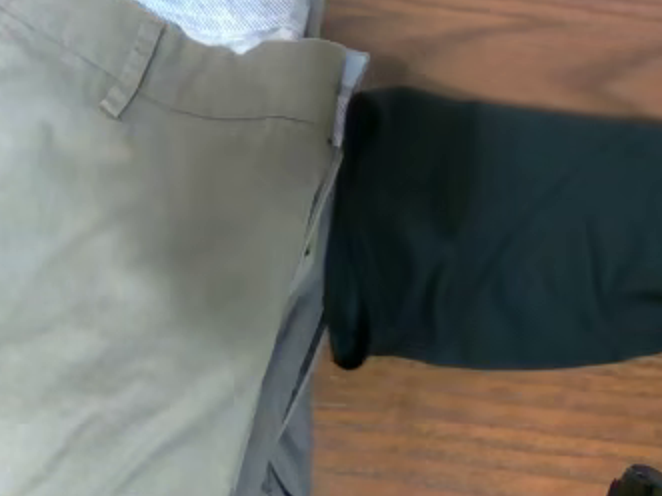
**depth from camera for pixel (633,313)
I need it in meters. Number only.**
0.340

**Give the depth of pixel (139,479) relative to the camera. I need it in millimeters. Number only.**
249

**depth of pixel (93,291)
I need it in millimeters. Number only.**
269

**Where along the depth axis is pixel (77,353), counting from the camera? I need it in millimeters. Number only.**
261

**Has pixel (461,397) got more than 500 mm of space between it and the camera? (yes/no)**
no

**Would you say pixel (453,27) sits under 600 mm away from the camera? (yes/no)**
yes

